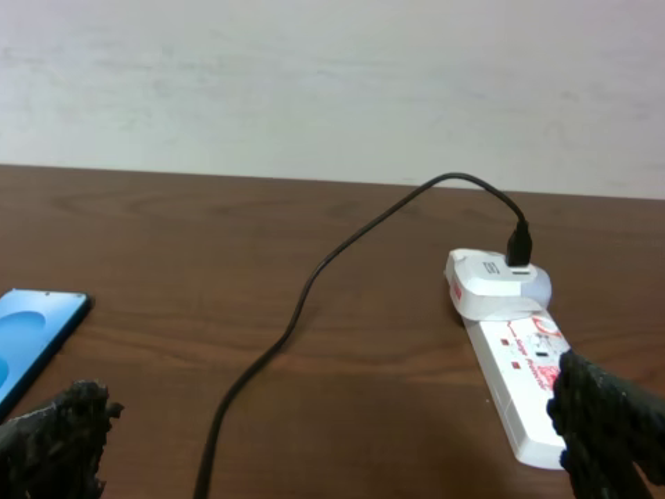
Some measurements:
The spot at pixel (234, 40) sits 52.7 centimetres from the camera.
Relative to the camera, the spot at pixel (118, 211) sits at a depth of 49.7 centimetres.
Looking at the spot at pixel (352, 117) and the spot at pixel (222, 368), the one further back is the spot at pixel (352, 117).
